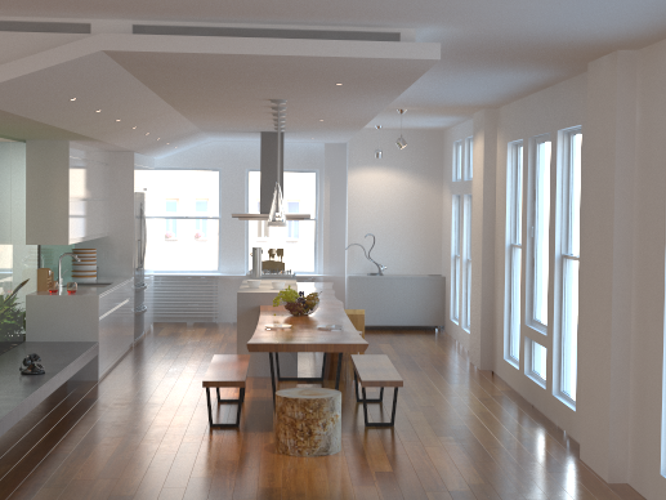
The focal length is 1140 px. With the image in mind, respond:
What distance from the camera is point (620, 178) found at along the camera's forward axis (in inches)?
276

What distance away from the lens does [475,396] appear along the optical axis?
10.2 meters

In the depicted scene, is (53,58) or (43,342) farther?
(43,342)

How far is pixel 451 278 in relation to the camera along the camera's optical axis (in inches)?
582

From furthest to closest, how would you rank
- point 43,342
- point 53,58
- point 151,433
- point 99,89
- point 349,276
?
point 349,276 → point 43,342 → point 151,433 → point 99,89 → point 53,58

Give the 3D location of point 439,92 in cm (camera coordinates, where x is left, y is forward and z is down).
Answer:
(-94, 997, -138)

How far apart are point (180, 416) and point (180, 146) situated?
6.23 m

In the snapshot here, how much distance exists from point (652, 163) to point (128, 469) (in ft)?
12.5

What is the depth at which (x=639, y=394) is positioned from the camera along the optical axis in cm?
687

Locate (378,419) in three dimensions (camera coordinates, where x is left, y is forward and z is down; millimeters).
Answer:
(-364, 9143, 1355)

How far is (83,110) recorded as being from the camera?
8.24 m

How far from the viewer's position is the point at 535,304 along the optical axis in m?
10.1

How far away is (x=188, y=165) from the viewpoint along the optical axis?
16.0 metres

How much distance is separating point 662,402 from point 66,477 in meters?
3.67

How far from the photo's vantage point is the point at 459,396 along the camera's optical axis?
1024 cm

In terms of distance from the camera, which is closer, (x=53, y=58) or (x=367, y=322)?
(x=53, y=58)

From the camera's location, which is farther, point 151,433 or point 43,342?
point 43,342

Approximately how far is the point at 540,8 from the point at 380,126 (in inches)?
365

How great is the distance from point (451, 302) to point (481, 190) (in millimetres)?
3226

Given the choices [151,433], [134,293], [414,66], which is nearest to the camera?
[414,66]

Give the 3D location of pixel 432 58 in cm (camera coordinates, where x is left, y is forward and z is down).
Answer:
(-54, 617, -104)

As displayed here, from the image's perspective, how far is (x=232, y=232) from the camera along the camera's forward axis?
1608 cm

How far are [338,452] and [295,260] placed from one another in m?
8.42
